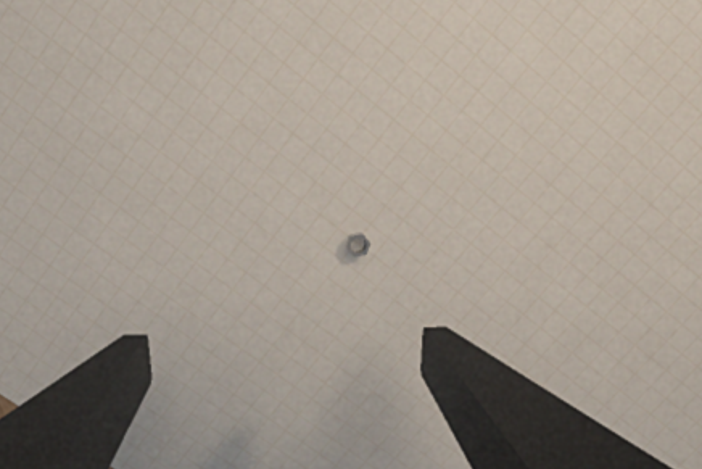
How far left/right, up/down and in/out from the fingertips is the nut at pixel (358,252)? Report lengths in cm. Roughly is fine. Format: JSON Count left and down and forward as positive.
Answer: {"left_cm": -3, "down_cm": -1, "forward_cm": 6}
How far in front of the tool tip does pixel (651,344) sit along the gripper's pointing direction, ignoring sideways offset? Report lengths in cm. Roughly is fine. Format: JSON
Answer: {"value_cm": 6}
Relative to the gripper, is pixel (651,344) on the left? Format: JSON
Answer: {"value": false}
